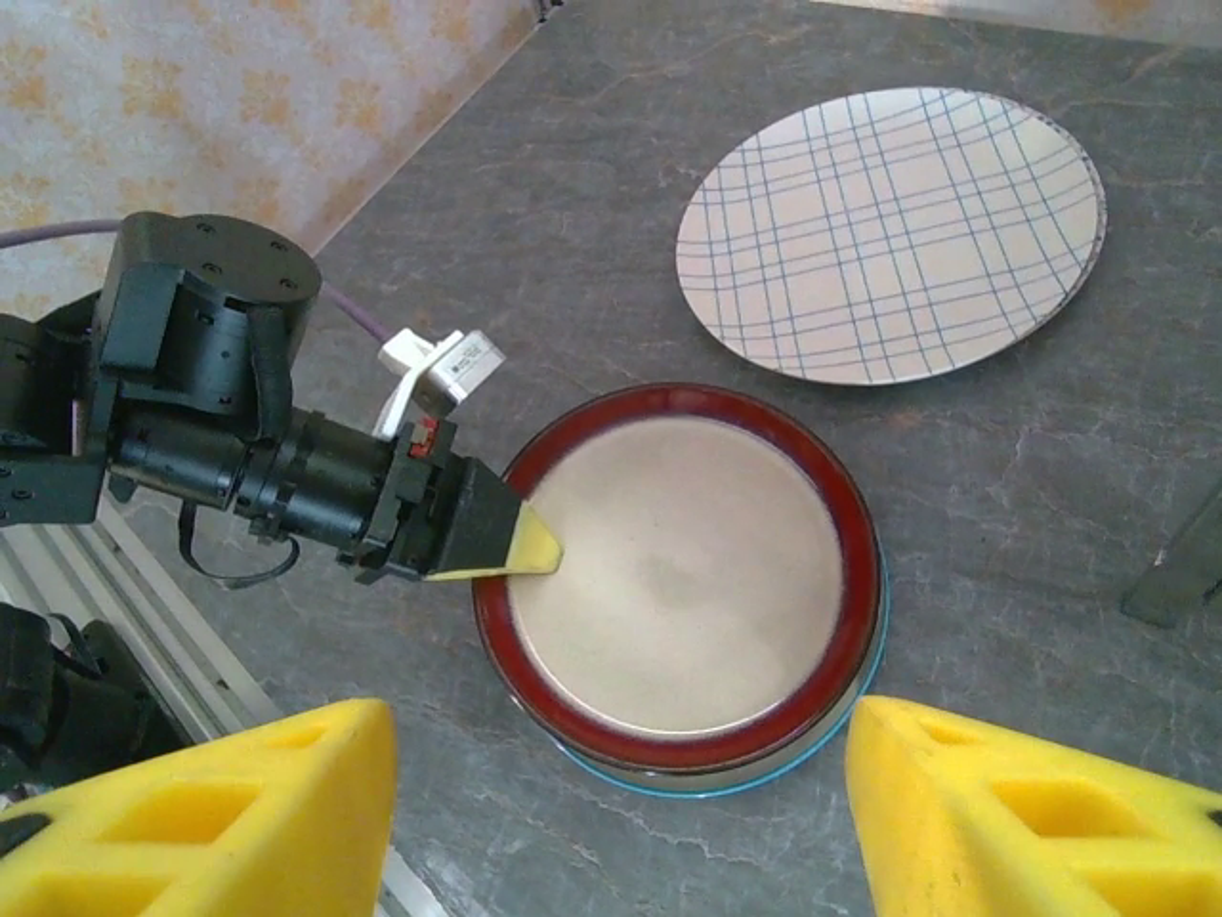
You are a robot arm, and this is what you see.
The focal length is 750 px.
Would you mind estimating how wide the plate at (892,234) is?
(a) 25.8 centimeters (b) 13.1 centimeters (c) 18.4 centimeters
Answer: (a)
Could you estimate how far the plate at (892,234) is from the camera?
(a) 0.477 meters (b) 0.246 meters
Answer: (a)
